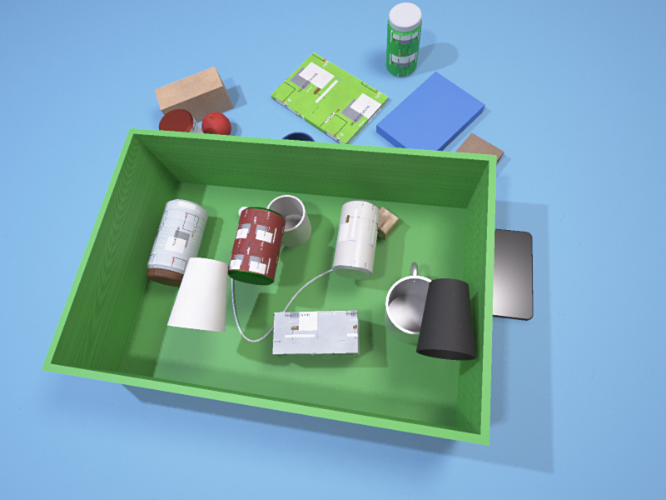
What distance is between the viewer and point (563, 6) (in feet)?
3.02

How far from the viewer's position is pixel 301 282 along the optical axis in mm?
758

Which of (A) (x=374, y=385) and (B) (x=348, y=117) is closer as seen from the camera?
(A) (x=374, y=385)

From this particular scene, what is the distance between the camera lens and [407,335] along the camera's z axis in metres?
0.63

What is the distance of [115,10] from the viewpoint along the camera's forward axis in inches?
41.53

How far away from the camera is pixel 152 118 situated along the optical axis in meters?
0.93

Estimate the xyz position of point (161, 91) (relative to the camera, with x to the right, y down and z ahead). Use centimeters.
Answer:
(-35.5, -32.7, 85.7)

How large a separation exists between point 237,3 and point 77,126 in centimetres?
48.1

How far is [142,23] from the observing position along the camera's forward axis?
1029mm

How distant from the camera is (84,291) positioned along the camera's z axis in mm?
629

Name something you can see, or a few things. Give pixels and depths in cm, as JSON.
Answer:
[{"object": "mug", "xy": [292, 218], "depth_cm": 80.0}, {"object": "cup", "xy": [447, 322], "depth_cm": 54.0}]

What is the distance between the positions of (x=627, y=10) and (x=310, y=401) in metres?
1.04

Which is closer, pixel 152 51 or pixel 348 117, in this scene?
pixel 348 117

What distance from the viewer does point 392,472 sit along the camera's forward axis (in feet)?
2.11

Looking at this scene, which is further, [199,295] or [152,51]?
[152,51]

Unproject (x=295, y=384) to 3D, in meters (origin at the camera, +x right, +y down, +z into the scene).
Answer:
(-0.064, 0.226, 0.698)

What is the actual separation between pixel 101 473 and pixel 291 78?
82.7 cm

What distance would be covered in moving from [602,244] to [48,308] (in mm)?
1026
